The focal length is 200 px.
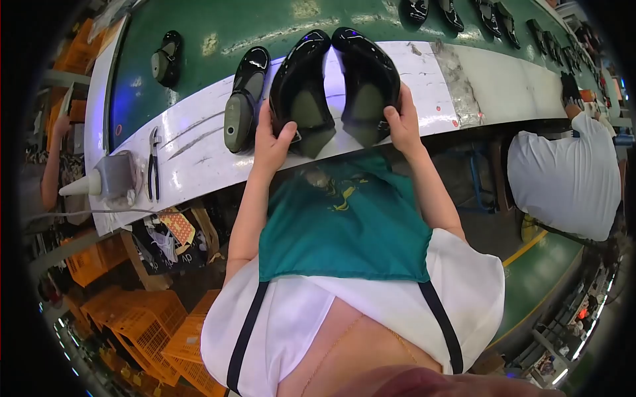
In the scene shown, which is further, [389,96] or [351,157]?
[351,157]

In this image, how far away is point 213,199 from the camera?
780 mm

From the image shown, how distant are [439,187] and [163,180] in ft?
2.074

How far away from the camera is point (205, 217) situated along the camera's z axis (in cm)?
65.7

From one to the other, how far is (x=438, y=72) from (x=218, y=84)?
1.724ft

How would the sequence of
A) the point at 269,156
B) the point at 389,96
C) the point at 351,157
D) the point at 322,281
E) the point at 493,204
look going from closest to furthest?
the point at 322,281 < the point at 389,96 < the point at 269,156 < the point at 351,157 < the point at 493,204

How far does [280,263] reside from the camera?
242 mm

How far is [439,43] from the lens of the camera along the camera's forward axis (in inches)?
14.23

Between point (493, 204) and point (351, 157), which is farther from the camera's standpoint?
point (493, 204)

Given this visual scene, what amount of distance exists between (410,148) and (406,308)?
0.819 ft

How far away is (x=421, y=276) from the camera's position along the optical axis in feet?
0.656

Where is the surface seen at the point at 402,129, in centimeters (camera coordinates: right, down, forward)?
(10.9, -10.2, 28.9)

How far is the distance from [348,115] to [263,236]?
0.746 feet

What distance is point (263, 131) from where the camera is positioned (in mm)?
289

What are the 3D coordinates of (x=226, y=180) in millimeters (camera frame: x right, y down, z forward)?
(-227, -33, 394)

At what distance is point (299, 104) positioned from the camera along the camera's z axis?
24.8 cm

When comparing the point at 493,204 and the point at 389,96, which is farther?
the point at 493,204

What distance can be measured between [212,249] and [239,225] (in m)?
0.425

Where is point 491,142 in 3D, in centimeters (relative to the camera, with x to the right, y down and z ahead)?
(76.6, -25.5, 72.4)

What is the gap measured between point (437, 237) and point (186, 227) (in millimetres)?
676

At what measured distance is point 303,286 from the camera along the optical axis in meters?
0.209

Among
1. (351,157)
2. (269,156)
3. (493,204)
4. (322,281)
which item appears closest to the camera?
(322,281)

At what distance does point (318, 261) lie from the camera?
9.21 inches
